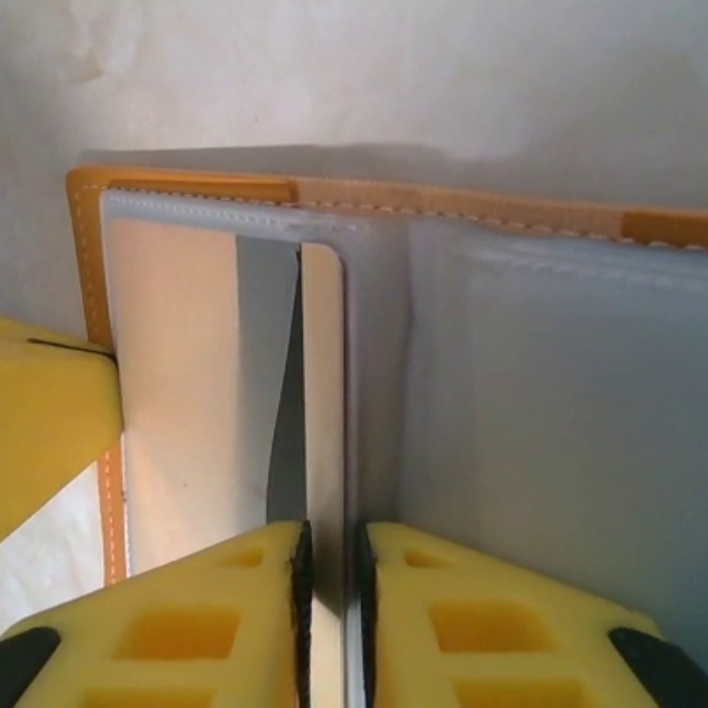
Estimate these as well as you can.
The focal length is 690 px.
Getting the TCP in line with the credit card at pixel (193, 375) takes two centimetres left and one centimetre up.
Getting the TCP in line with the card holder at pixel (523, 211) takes two centimetres right and five centimetres up.
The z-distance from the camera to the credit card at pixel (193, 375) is eleven centimetres.
